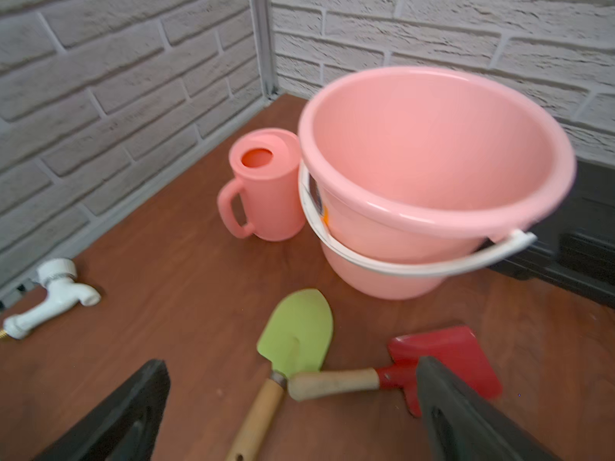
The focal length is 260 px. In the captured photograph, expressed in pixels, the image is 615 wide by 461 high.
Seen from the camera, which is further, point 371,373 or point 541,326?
point 541,326

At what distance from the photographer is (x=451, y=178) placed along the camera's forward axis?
0.309 metres

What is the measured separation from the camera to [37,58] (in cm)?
32.3

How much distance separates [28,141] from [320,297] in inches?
18.29

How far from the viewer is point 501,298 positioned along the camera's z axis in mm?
335

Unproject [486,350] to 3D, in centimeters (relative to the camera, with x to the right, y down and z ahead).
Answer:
(19.9, 12.5, 30.0)

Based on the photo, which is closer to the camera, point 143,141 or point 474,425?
point 474,425

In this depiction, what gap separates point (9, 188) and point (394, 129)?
1.803ft

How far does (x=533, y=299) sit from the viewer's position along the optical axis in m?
0.332

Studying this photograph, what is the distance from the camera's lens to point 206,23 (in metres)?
0.497

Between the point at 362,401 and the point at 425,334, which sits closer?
the point at 362,401

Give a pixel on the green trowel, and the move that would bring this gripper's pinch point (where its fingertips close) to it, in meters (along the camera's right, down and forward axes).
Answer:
[296,332], offset (-0.010, 0.064, 0.217)

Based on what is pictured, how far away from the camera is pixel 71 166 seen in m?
0.408

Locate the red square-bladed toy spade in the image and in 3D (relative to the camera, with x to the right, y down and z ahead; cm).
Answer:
(452, 351), at (15.5, 12.1, 28.7)

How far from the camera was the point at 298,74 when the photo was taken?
0.584 m

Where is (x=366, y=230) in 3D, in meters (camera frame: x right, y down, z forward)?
(0.047, 0.000, 0.212)

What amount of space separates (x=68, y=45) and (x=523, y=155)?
0.564 meters

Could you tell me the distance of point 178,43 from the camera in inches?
18.32

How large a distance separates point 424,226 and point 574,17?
1.412 feet
